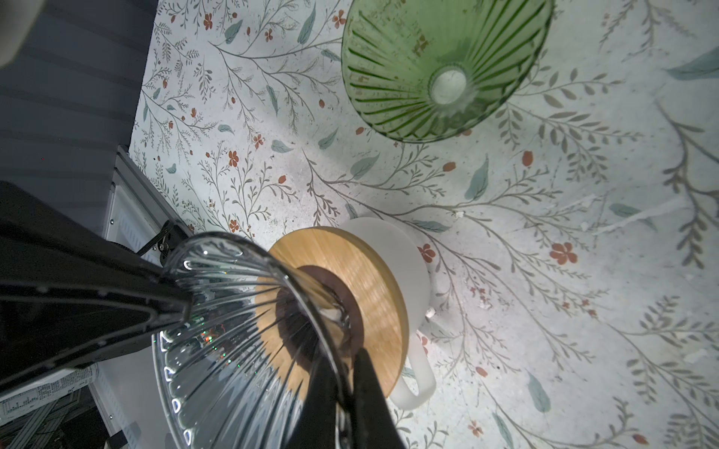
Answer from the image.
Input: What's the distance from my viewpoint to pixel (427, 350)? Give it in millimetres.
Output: 212 millimetres.
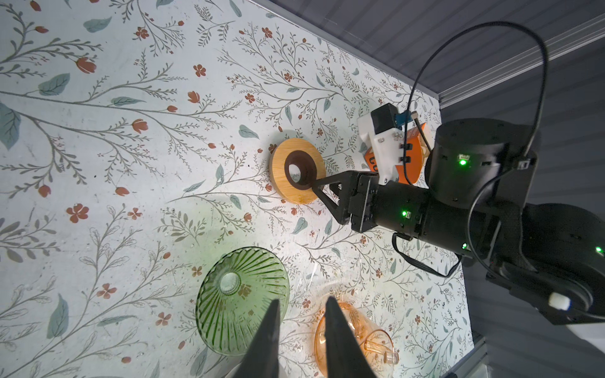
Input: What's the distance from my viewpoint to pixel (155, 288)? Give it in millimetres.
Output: 239 millimetres.
